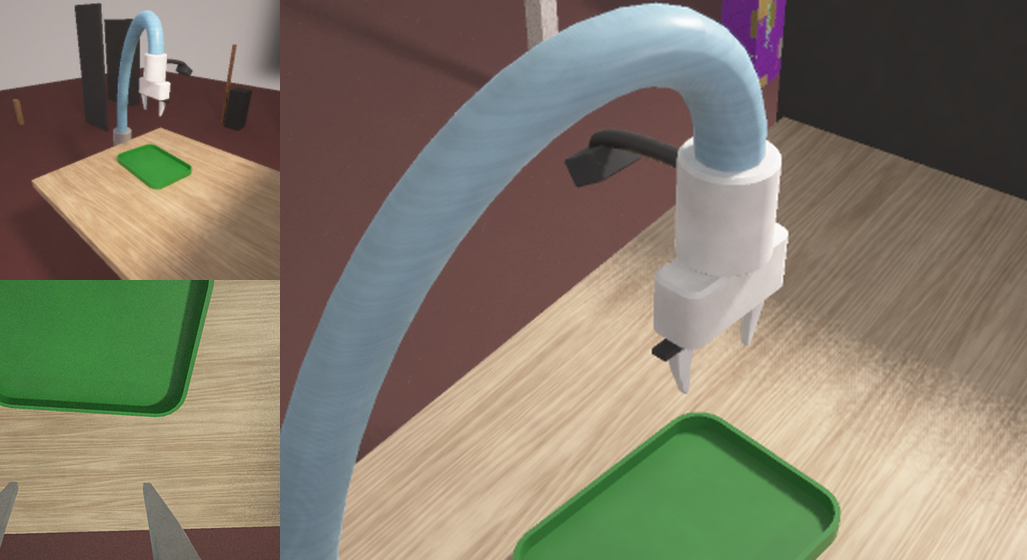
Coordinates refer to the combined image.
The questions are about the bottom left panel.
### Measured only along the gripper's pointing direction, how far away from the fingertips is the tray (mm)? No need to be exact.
218

